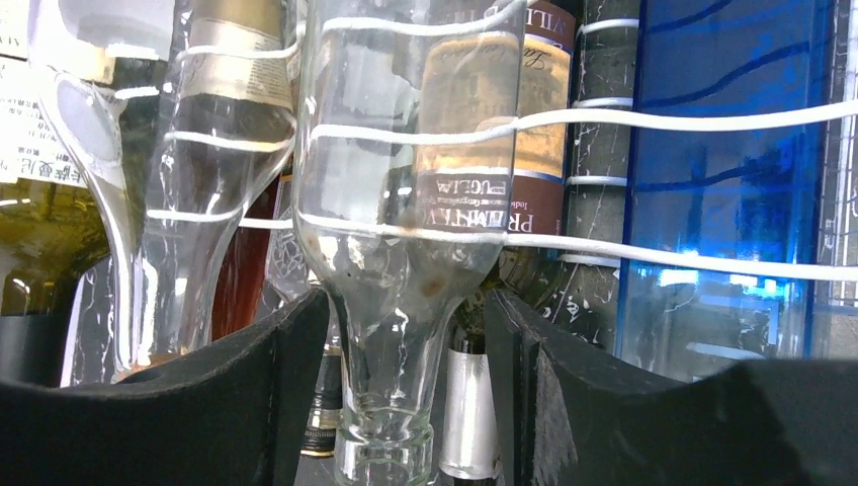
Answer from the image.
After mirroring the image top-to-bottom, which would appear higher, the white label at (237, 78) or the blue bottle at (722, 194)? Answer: the blue bottle
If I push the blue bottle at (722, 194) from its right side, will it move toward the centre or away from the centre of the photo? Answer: toward the centre
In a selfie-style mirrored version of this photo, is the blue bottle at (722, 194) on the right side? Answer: no
